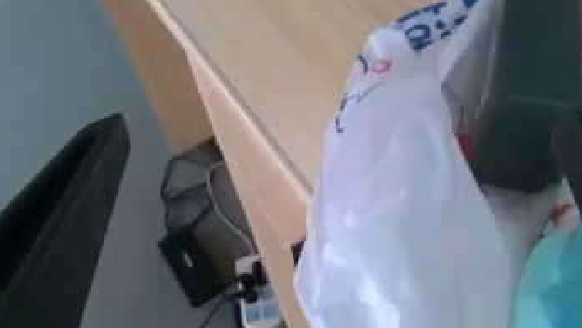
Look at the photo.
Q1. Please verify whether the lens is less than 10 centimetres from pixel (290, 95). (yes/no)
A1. No.

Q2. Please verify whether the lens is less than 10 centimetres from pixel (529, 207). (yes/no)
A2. No.

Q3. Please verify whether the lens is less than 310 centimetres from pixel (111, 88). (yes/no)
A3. Yes.

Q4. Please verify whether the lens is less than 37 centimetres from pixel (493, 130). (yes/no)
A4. Yes.

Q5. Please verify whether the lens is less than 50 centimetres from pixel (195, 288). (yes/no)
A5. No.

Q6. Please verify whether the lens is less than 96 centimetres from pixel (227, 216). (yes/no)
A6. No.

